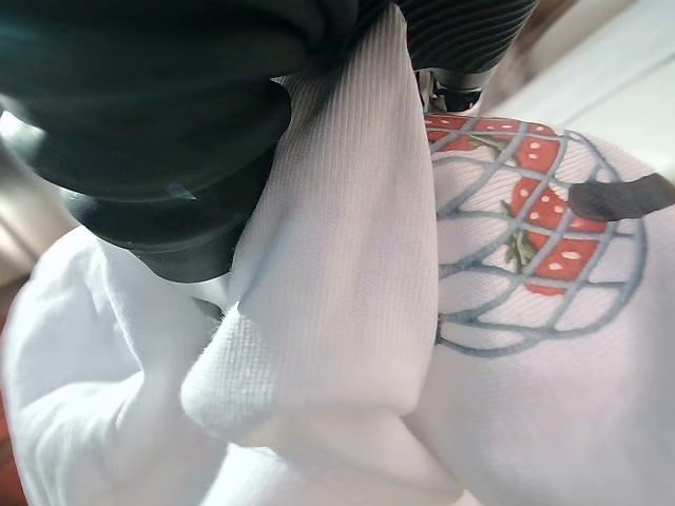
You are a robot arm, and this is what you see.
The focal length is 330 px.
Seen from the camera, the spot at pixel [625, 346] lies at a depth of 3.5 in.
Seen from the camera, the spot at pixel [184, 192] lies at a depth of 2.6 in.
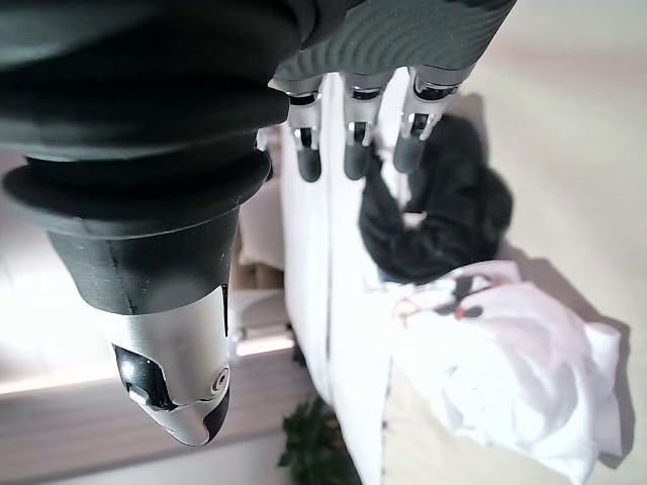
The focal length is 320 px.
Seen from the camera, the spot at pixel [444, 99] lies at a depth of 5.0 in.
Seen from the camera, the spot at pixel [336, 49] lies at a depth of 3.7 in.
